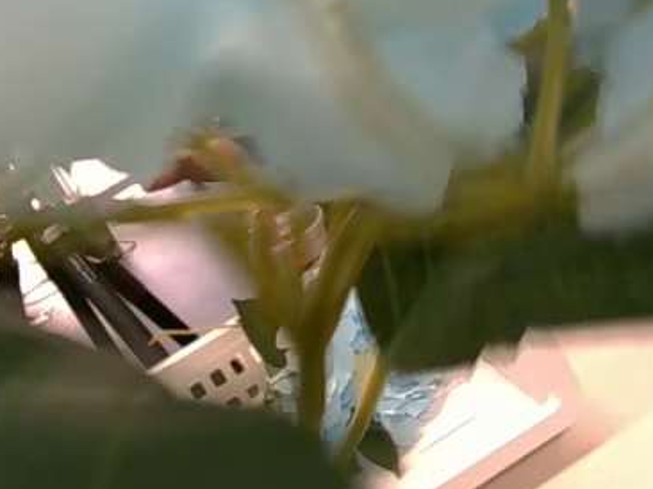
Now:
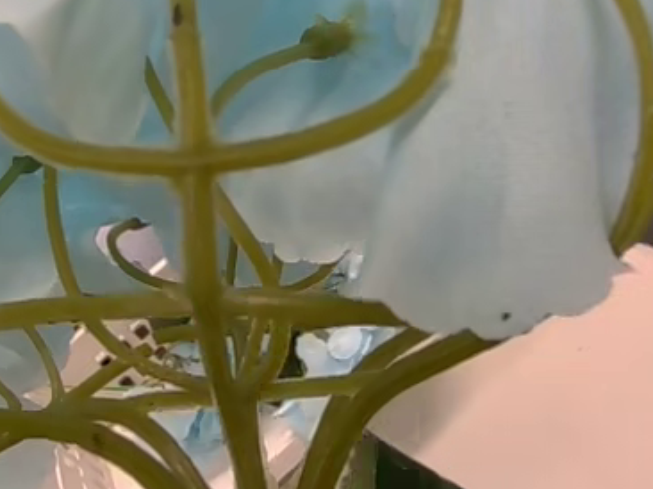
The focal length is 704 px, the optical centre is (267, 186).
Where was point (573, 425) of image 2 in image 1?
out of view
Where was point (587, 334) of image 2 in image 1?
out of view
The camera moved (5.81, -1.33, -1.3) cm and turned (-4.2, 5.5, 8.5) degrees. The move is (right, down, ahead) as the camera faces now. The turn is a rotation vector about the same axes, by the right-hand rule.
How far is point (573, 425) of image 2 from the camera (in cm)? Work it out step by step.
In image 1: out of view, so can't triangulate
Depth ≈ 48.6 cm
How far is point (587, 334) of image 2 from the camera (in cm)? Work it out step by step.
In image 1: out of view, so can't triangulate
Depth ≈ 53.7 cm
